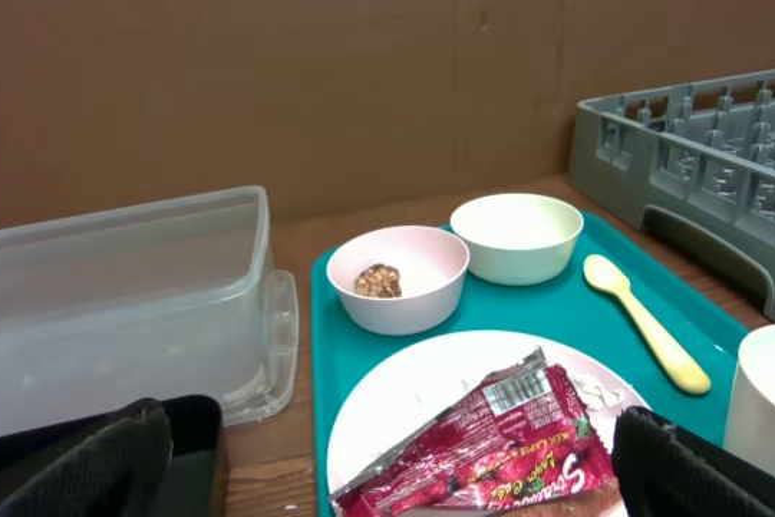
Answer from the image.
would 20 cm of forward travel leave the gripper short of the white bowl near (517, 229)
Yes
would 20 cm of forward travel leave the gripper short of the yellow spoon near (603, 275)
Yes
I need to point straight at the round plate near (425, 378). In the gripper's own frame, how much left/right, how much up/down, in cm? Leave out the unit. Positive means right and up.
[2.2, -13.4]
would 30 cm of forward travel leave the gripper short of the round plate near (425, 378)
No
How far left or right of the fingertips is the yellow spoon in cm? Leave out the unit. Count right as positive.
17.8
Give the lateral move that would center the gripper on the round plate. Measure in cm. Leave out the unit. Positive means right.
2.2
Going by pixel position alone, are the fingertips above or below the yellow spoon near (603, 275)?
Below
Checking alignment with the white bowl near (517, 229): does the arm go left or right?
right
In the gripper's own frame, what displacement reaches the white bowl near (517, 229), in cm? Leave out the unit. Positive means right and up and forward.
[12.6, -10.9, 37.0]
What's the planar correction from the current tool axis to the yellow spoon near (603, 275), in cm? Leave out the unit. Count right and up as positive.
[17.8, -11.3]
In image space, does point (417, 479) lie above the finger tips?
No
